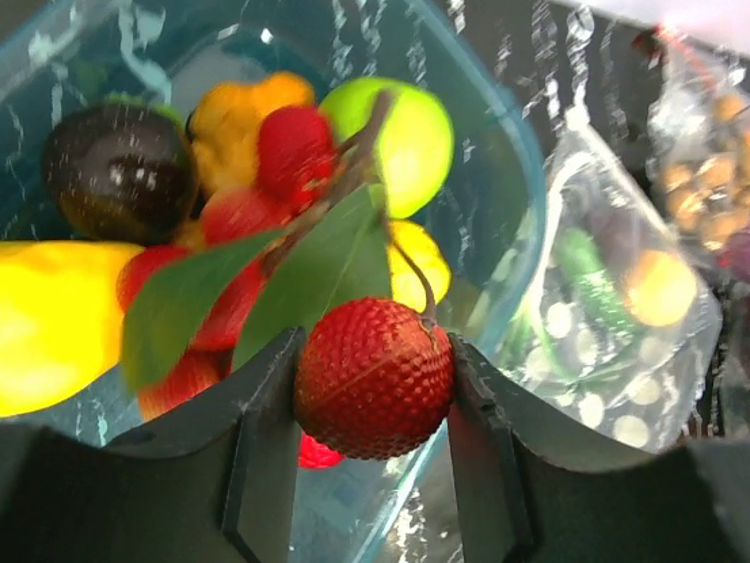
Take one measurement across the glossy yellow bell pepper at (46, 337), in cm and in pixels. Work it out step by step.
True size ≈ 6.6 cm
Edge pixels: (46, 242), (46, 407)
Size in the image = 407 − 242 = 165 px
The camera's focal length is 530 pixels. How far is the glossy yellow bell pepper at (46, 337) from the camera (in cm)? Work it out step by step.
Depth = focal length × true size ÷ size in the image = 530 × 6.6 ÷ 165 = 21.2 cm
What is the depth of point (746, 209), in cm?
47.1
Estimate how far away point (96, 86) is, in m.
0.262
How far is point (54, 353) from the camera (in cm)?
20.1
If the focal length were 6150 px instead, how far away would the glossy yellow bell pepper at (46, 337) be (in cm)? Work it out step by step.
Depth = focal length × true size ÷ size in the image = 6150 × 6.6 ÷ 165 = 246.0 cm
